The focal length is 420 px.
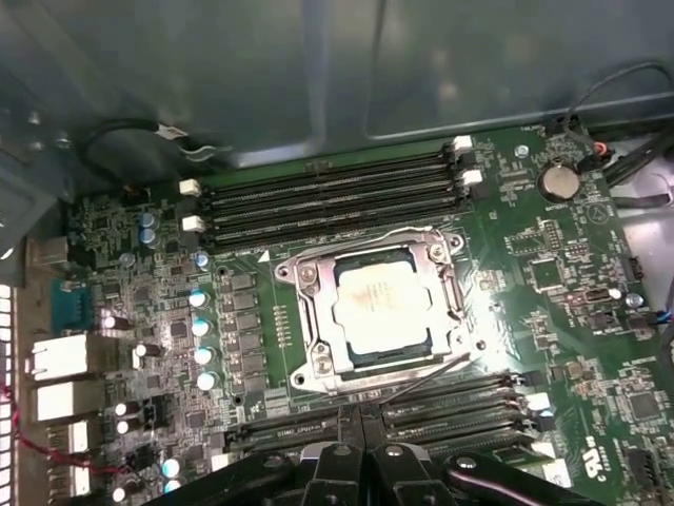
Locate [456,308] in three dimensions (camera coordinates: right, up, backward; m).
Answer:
(0.062, -0.026, -0.214)

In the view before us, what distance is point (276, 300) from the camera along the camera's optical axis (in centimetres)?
21.9

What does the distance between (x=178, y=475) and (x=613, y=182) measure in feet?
0.948

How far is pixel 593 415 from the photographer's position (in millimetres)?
208

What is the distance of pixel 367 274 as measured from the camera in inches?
8.48

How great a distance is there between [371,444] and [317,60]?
14.2 cm

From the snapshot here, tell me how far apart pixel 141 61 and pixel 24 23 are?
0.113 ft

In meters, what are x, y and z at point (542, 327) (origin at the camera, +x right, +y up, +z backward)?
(0.109, -0.037, -0.218)

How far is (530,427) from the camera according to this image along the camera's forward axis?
19.2 cm

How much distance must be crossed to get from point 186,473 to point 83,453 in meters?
0.047

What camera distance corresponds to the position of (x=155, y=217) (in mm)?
222

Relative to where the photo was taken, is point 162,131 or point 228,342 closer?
point 162,131

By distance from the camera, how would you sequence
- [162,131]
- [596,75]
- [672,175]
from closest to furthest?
[162,131]
[596,75]
[672,175]

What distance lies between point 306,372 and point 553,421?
11.7cm

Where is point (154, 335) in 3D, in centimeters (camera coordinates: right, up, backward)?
(-9.3, -4.0, -21.4)

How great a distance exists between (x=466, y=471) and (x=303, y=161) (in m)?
0.178

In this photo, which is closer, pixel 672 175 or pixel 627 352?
pixel 627 352

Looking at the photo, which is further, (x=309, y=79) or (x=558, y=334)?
(x=558, y=334)

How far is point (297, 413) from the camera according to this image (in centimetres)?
20.5

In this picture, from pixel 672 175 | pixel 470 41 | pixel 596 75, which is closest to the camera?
pixel 470 41

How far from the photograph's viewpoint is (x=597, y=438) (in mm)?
205

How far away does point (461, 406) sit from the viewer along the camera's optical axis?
0.205 meters

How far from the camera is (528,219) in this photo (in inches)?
9.14
